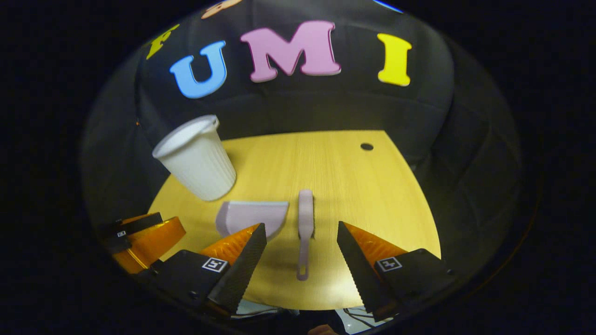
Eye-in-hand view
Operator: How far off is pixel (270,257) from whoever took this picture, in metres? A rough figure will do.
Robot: 0.24 m
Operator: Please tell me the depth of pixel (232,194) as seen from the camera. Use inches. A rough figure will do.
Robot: 15 in
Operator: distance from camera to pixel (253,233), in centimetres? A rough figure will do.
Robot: 12 cm
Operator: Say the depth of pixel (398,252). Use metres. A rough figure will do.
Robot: 0.07 m
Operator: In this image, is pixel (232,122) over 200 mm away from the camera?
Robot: Yes
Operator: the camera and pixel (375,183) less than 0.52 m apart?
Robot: Yes
